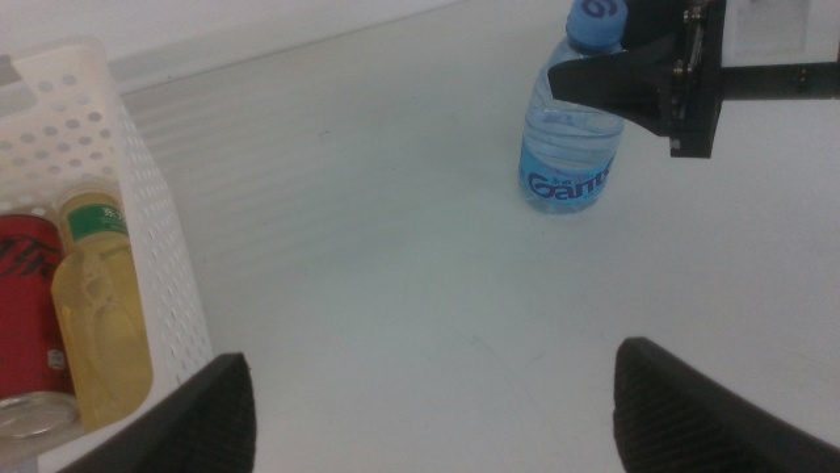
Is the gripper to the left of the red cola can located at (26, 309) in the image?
No.

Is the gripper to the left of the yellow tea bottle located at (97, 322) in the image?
No.

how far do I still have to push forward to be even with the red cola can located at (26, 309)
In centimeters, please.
Around 20.6 centimeters.

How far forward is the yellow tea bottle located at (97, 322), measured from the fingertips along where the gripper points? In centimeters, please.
Around 19.8 centimeters.

